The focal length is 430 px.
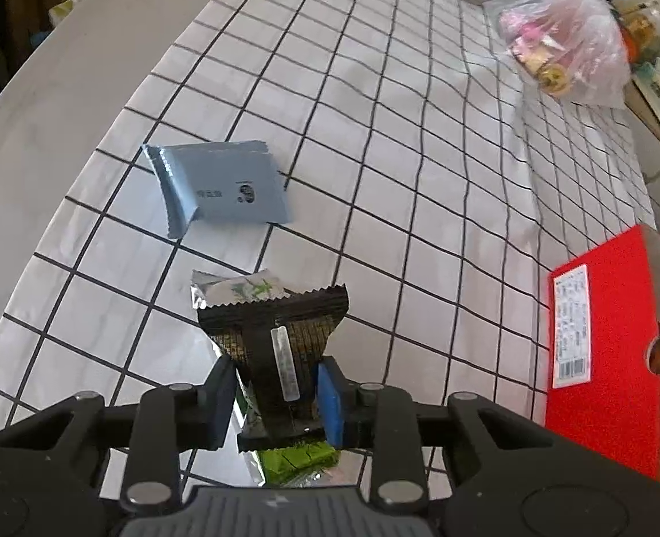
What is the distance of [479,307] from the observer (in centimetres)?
30.7

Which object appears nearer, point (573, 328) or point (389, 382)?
point (389, 382)

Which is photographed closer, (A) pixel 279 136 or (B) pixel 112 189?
(B) pixel 112 189

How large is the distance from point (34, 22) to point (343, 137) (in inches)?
21.39

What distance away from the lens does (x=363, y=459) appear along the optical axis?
23.2 cm

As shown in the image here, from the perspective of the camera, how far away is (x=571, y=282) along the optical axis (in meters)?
0.328

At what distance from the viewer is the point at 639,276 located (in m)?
0.258

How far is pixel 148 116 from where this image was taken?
0.826 ft

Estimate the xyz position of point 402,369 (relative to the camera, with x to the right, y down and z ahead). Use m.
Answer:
(0.046, 0.063, 0.262)

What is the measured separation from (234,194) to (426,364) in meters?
0.160

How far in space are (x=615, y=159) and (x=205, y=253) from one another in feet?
2.079

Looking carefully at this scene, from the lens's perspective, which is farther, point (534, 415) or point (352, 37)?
point (352, 37)

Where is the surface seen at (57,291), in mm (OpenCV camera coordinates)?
(-142, 12, 193)

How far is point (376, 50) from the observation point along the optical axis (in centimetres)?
37.5

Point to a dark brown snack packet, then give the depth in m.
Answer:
(275, 335), 0.145 m

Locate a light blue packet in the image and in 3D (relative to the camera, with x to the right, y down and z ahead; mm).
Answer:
[220,192], at (-60, -43, 232)

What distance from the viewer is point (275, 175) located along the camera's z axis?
268 millimetres

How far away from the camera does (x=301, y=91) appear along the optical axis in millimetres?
313

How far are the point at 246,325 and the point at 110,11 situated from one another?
30.2 cm
